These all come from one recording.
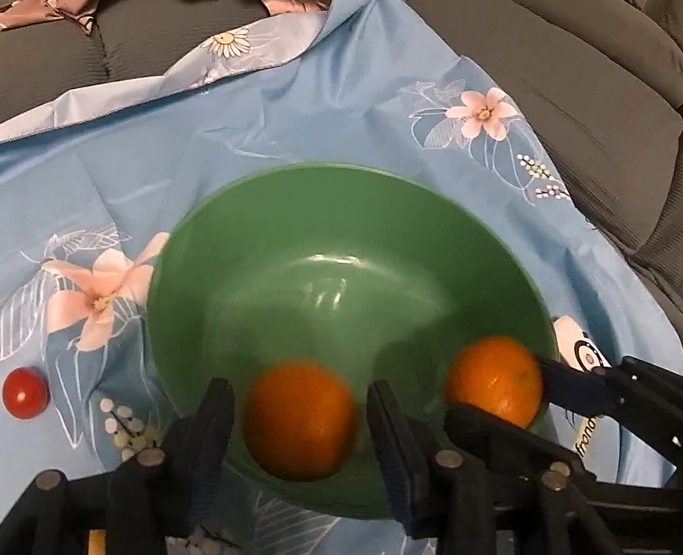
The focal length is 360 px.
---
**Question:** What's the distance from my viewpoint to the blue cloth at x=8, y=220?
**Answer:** 9.5 in from the camera.

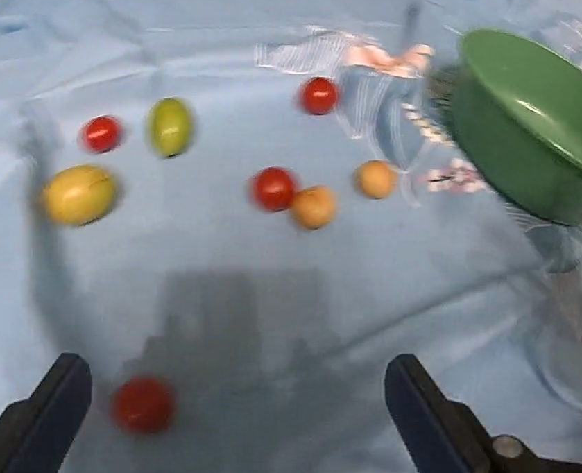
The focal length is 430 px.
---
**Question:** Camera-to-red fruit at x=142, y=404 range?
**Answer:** 6.6 in from the camera.

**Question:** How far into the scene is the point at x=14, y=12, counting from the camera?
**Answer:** Estimated at 14.5 in.

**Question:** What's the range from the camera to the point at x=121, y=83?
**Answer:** Close to 11.4 in.

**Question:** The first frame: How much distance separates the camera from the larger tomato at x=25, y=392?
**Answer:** That's 5.5 in.

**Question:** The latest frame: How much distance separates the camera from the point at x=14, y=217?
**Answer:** The camera is 8.0 in from the point at x=14, y=217.

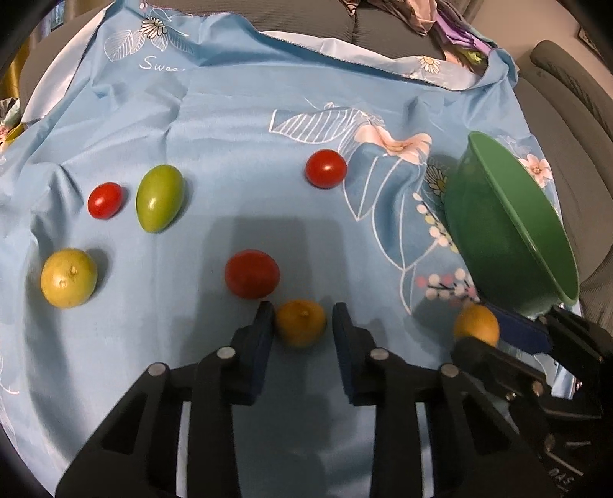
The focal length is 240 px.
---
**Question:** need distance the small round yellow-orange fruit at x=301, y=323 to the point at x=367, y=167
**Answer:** Best guess: 5.2 in.

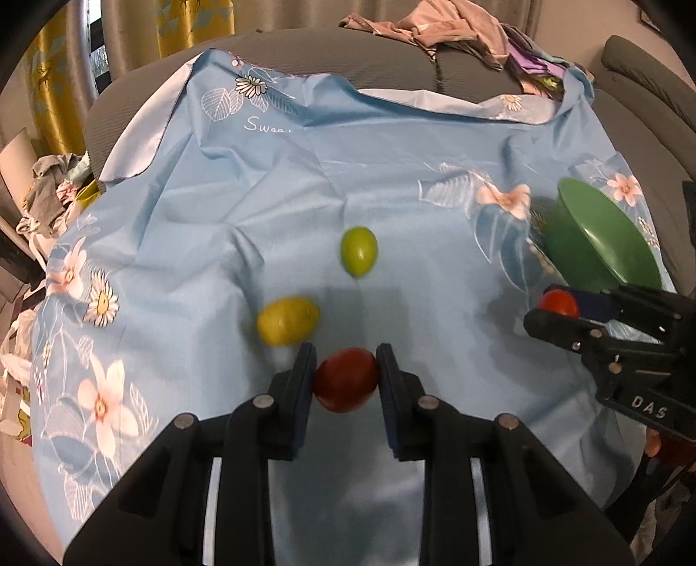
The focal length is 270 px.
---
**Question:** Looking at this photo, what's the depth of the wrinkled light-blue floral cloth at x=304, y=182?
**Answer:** That's 10.4 in.

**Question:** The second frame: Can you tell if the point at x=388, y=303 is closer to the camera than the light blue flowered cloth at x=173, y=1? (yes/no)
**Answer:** yes

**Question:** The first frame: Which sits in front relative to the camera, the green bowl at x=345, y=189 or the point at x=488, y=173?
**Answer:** The nearer one is the green bowl at x=345, y=189.

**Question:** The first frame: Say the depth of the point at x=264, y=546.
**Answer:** It's roughly 5.5 in from the lens.

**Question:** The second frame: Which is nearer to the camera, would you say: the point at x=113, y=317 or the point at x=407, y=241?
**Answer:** Going with the point at x=113, y=317.

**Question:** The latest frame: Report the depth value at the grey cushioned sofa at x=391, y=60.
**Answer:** About 15.6 in.

